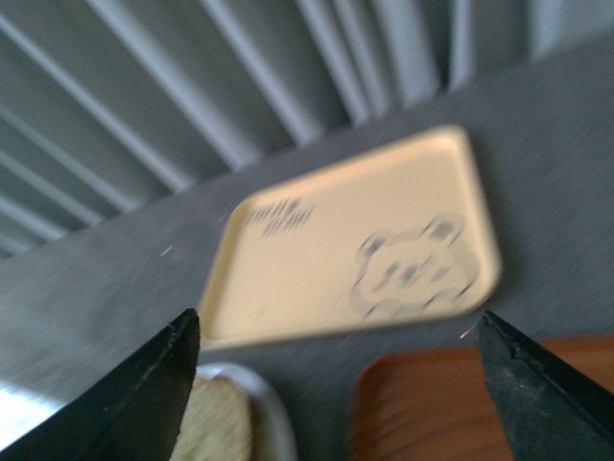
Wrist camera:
**Question:** With 200 millimeters more along my pointing direction, would I still be short of the plate near 273,436? Write 1 for yes and 0 for no.
**Answer:** 0

**Question:** In which direction and by how much should the end effector translate sideways to align with the plate near 273,436? Answer in millimeters. Leave out the unit. Use signs: + is left.
**Answer:** +32

**Question:** In the wrist-mounted camera's frame, is an up or a down shift needed to point at the plate near 273,436?
**Answer:** down

